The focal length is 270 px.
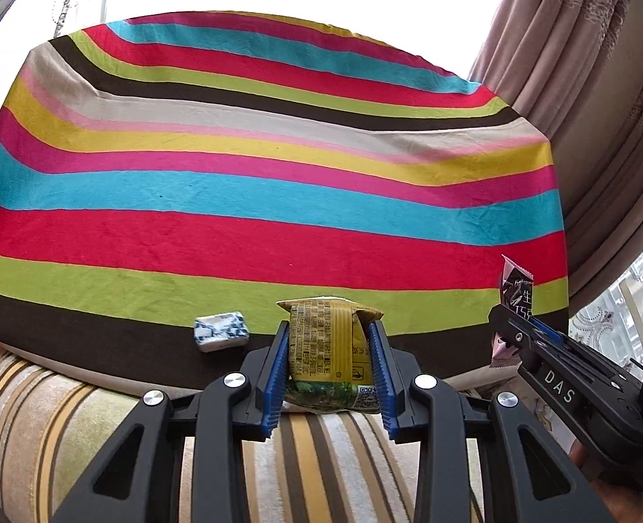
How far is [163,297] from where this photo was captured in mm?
184

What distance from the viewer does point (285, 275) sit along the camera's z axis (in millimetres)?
225

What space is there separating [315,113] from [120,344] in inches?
16.77

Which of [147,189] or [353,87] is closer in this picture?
[147,189]

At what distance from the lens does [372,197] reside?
32.2 cm

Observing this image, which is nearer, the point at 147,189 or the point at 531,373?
the point at 531,373

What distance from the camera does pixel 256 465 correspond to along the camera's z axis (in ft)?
0.367

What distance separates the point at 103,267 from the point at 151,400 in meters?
0.181

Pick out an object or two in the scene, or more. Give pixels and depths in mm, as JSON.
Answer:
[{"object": "striped cushion", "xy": [288, 464], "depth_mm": 116}, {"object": "small blue-white candy", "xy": [221, 330], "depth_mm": 168}, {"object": "yellow-green snack packet", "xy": [328, 348], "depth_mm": 107}, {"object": "striped tablecloth", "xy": [265, 197], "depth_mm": 275}]

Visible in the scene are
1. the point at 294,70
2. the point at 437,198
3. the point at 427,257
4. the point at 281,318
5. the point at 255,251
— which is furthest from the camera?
the point at 294,70

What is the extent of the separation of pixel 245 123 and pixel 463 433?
0.418 metres

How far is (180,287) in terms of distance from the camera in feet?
0.632

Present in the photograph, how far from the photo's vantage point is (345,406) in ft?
0.335

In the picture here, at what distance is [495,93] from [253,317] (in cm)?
62.3

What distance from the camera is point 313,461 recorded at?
4.77 inches

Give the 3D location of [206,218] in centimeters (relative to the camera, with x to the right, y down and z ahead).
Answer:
(-10.8, -4.0, 23.9)

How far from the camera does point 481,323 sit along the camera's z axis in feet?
0.810

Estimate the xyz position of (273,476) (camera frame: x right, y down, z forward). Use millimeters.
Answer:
(-26, 110, 108)
